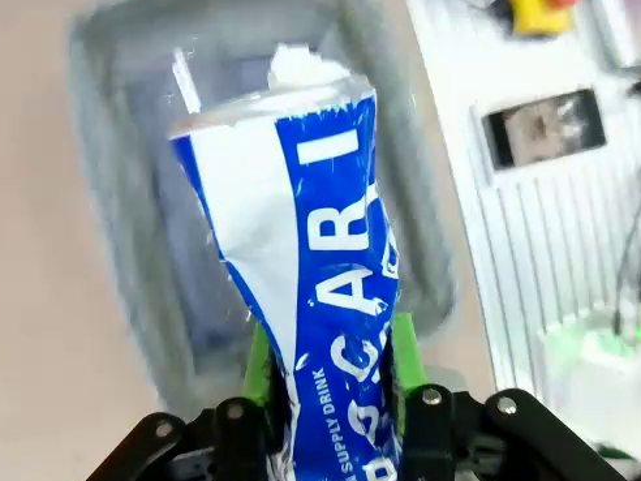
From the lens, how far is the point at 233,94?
36.6cm

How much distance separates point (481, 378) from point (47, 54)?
1.655 feet

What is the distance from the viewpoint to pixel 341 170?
0.305 ft

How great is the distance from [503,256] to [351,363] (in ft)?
1.681

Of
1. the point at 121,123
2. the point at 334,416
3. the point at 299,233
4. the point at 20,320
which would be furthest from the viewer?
the point at 20,320

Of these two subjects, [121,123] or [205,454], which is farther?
[121,123]

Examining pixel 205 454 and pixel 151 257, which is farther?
pixel 151 257

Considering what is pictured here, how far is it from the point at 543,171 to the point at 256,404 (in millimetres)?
572

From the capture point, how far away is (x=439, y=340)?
0.423m

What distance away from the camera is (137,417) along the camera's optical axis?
0.378 meters

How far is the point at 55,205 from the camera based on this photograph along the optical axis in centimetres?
35.5

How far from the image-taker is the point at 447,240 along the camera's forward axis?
326mm

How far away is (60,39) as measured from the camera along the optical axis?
0.344 meters

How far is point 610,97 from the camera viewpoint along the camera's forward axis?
0.587 meters

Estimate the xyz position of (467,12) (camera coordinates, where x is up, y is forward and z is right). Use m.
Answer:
(0.294, 0.544, 0.191)

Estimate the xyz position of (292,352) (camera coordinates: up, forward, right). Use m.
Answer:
(-0.027, 0.110, -0.007)

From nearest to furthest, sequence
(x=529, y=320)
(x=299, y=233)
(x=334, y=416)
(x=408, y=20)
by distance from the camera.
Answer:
(x=299, y=233) → (x=334, y=416) → (x=408, y=20) → (x=529, y=320)

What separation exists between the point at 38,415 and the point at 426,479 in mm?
413

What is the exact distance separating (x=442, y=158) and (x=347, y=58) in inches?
4.88

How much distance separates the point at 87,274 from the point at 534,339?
544 mm

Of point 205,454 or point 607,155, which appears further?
point 607,155

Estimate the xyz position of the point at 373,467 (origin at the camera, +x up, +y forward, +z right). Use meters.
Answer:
(-0.065, 0.124, 0.015)

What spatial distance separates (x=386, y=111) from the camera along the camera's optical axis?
0.347 meters
